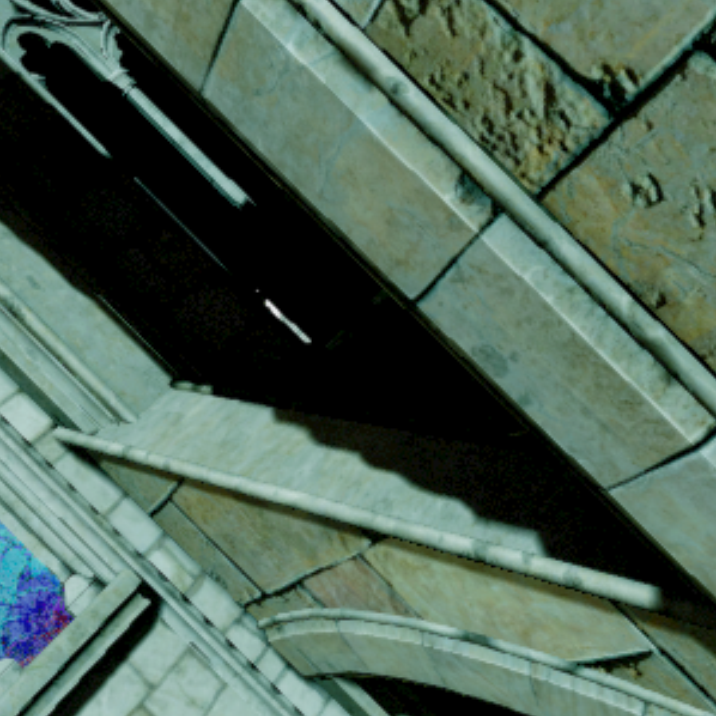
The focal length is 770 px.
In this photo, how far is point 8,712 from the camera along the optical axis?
4309 millimetres

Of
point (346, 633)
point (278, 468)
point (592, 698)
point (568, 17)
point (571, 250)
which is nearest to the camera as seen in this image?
point (568, 17)

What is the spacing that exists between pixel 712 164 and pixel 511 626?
7.83ft

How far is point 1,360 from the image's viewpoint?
16.6 ft

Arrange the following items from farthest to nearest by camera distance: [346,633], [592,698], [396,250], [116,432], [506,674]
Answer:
[116,432], [346,633], [506,674], [592,698], [396,250]

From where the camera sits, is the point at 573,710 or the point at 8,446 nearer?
the point at 573,710

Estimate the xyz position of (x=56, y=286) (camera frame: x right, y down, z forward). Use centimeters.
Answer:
(-205, -50, 512)

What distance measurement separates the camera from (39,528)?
5.15 m

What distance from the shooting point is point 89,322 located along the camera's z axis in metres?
5.12

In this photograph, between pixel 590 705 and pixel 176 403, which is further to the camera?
pixel 176 403

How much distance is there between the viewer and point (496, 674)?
3.75 meters

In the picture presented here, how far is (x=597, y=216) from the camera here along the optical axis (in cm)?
203

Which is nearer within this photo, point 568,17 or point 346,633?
point 568,17

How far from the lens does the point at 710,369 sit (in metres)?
2.11

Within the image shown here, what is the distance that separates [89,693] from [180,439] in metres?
1.67

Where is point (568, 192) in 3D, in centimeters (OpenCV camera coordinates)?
(56, -44, 203)

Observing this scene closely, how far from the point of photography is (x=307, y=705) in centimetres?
516

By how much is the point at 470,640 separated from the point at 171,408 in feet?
7.81

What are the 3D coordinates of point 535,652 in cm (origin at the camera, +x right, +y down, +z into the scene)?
(79, 131, 351)

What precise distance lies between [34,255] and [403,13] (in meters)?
3.93

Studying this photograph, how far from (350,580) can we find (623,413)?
225 centimetres

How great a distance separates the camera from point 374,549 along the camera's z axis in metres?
3.78

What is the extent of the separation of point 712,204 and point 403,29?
2.96 ft
